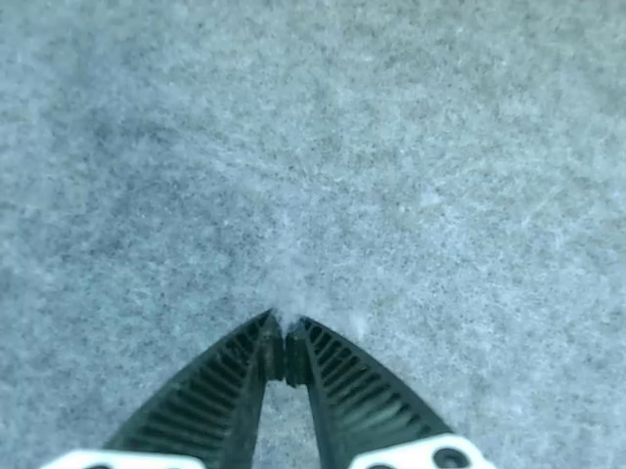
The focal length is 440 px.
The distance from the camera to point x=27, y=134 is 150mm.
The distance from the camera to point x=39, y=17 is 156mm.
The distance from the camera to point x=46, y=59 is 154mm.
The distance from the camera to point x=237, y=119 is 153mm.
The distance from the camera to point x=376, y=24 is 160mm.
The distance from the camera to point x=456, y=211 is 151mm.
